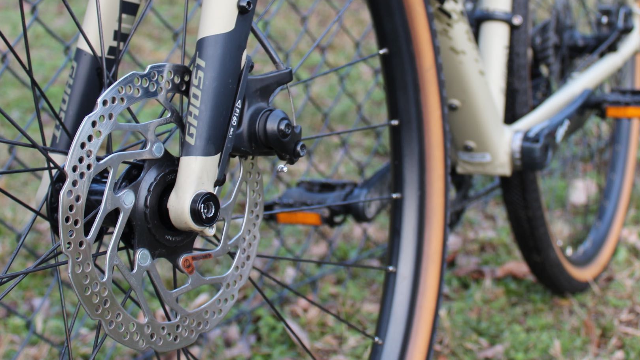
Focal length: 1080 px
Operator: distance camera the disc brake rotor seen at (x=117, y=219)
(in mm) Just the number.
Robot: 719
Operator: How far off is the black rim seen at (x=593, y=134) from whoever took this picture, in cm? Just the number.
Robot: 131.6
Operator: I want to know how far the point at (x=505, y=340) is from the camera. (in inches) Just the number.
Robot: 42.3
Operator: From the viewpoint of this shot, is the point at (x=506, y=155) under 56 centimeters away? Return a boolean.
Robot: false
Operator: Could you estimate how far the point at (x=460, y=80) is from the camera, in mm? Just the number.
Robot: 965
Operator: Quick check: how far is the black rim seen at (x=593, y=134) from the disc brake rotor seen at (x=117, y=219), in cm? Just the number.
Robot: 74.2
